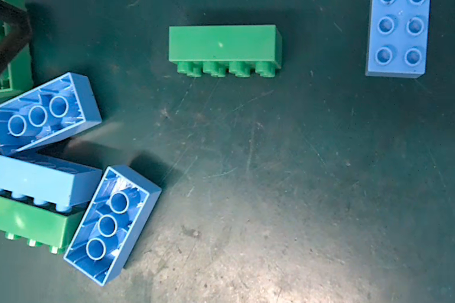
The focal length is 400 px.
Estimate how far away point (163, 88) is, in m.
0.267
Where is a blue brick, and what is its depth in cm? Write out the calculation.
Location: (126, 195)
Endpoints: (86, 275), (137, 173)
Apparent size = √((137 − 86)² + (275 − 173)²) = 114 px
True size ≈ 6.9 cm
Depth = focal length × true size / apparent size = 400 × 6.9 / 114 = 24.2 cm
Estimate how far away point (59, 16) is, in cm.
27.8
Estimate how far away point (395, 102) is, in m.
0.245
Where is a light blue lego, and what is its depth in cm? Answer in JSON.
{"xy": [55, 111], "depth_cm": 25.6}
